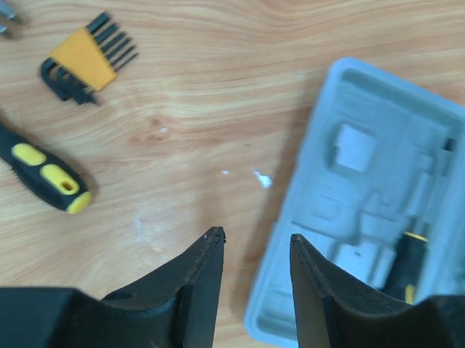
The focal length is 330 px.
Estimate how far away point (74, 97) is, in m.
0.209
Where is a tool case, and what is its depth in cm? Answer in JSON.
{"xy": [394, 154], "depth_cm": 24.4}
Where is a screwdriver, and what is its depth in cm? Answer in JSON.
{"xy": [43, 173], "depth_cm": 19.0}
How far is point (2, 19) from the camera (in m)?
0.204
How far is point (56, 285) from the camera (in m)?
0.217
